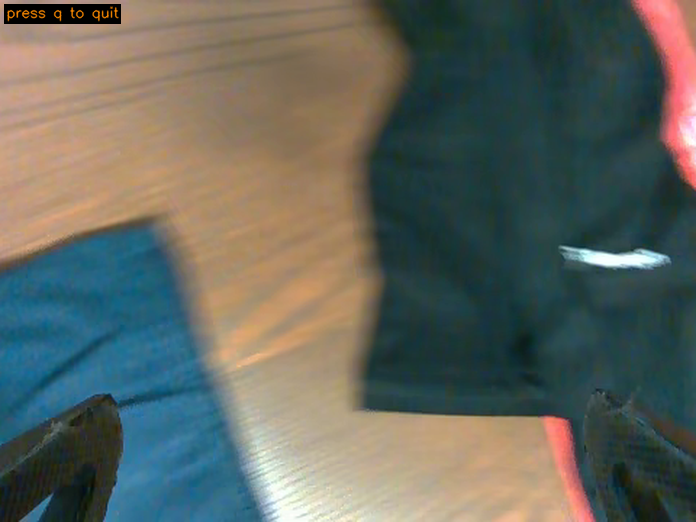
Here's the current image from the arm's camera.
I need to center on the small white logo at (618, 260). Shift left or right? right
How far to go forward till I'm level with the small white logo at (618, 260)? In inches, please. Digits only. 9.0
